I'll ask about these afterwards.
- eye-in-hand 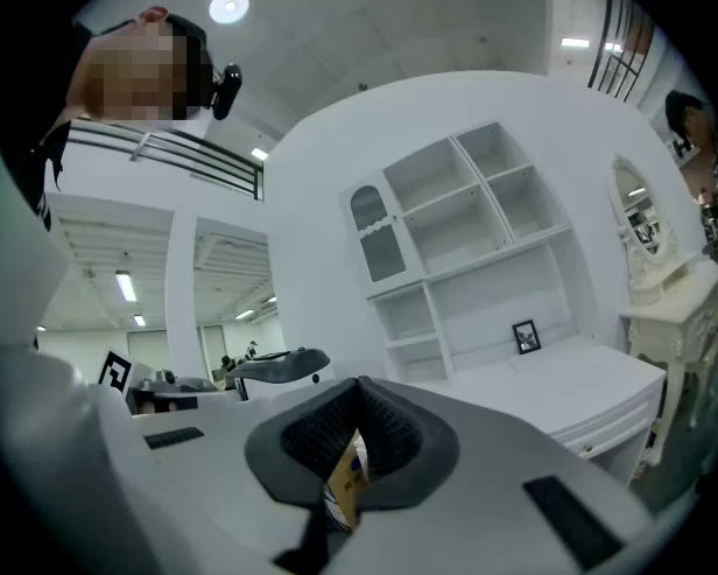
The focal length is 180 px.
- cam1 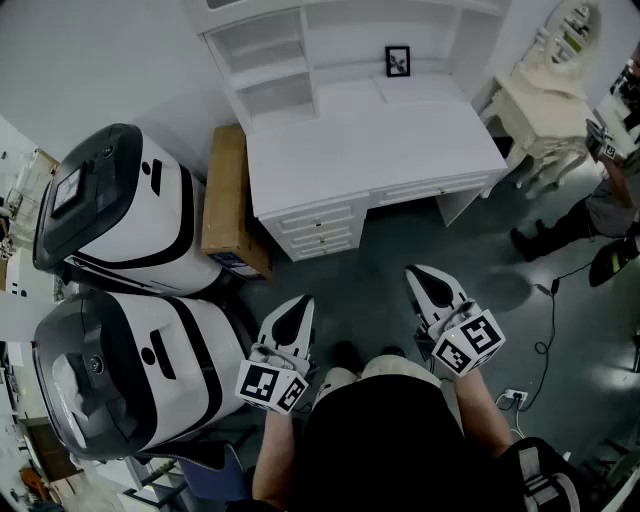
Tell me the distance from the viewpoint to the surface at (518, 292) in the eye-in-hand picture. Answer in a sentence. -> The z-distance from the camera to the surface at (518, 292) in the eye-in-hand picture is 76.2 cm.
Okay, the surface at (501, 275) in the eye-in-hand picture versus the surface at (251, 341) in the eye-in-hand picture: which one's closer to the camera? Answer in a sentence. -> Of the surface at (251, 341) in the eye-in-hand picture and the surface at (501, 275) in the eye-in-hand picture, the one nearer the lens is the surface at (501, 275) in the eye-in-hand picture.
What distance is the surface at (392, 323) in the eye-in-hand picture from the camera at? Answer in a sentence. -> The camera is separated from the surface at (392, 323) in the eye-in-hand picture by 103.2 cm.
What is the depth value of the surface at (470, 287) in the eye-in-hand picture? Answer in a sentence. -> The depth at the surface at (470, 287) in the eye-in-hand picture is 89.1 cm.
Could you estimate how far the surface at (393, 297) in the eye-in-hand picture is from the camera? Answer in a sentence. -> The surface at (393, 297) in the eye-in-hand picture sits 109.5 cm from the camera.
